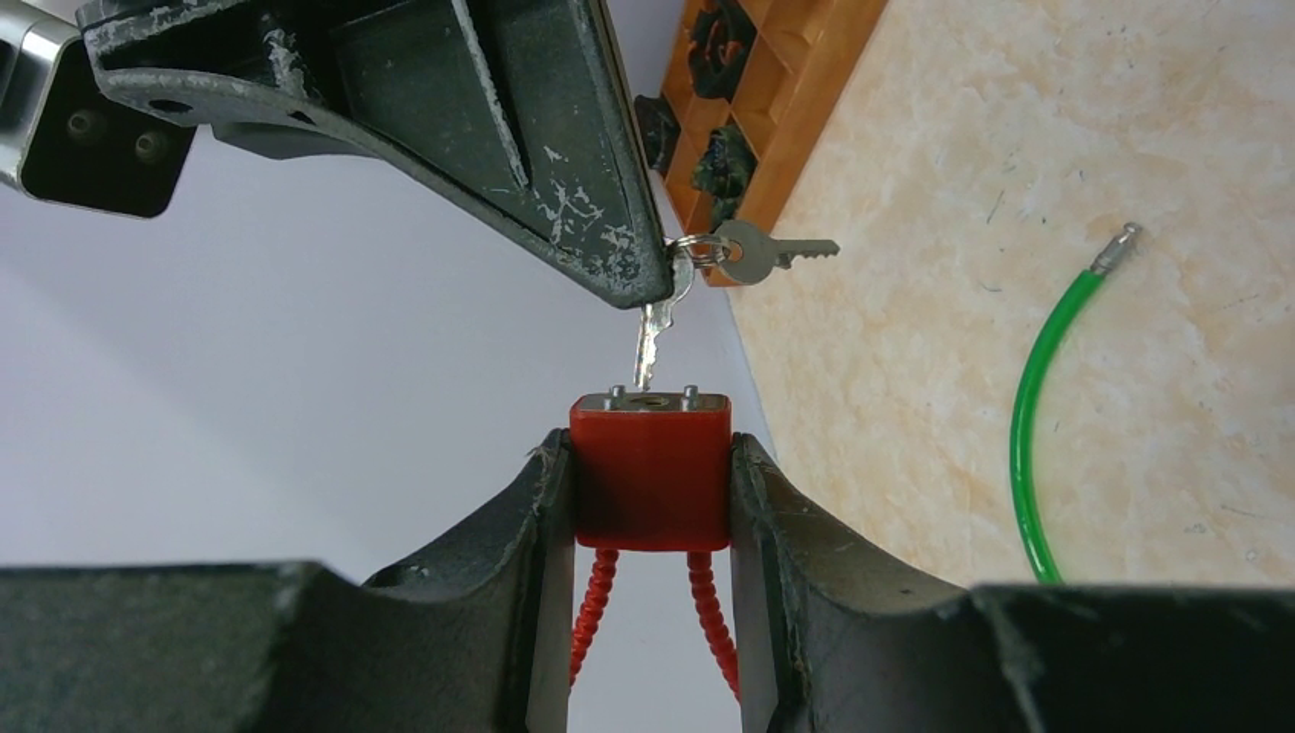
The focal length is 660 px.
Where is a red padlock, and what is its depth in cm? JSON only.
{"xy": [654, 435], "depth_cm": 13.0}
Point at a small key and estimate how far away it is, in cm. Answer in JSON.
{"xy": [658, 312], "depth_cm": 13.9}
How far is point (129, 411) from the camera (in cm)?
61.0
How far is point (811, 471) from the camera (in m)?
0.687
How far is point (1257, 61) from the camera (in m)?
0.310
